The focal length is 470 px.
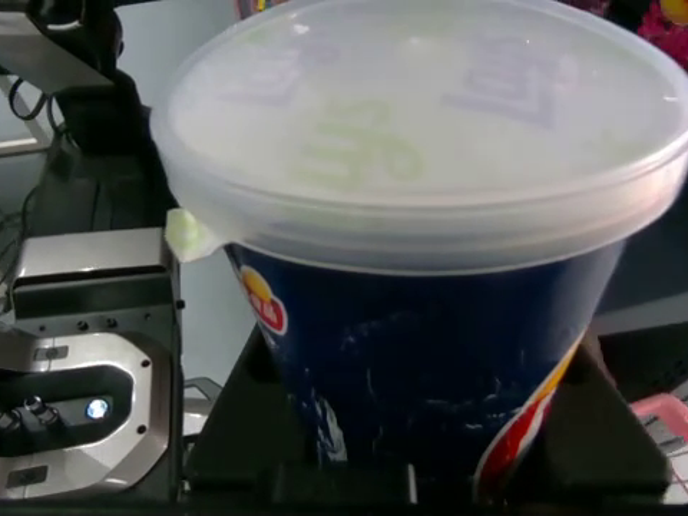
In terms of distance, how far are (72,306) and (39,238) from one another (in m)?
0.078

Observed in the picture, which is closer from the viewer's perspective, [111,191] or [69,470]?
[69,470]

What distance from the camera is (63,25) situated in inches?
16.31

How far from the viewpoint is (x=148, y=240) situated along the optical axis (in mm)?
454

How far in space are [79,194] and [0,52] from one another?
0.138m

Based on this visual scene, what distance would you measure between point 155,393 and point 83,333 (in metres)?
0.095

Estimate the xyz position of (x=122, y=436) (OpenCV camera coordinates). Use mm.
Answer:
(-172, 139, 368)

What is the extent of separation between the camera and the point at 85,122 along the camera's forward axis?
47.7cm

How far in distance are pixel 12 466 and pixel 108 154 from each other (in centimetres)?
30.7

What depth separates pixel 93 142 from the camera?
49.4 centimetres

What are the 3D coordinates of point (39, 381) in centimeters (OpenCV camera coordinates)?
(-24.5, 10.0, 38.2)

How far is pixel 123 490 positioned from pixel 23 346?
0.480 ft

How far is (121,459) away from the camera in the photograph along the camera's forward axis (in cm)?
36.0

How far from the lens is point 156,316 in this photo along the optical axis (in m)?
0.443

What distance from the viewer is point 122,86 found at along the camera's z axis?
18.52 inches

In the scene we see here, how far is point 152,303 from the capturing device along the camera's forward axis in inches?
17.60

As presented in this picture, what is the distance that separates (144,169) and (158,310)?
0.528ft

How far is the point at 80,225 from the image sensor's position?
1.522ft

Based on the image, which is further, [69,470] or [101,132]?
[101,132]

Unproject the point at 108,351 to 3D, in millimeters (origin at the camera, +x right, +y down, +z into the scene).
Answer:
(-198, 79, 400)
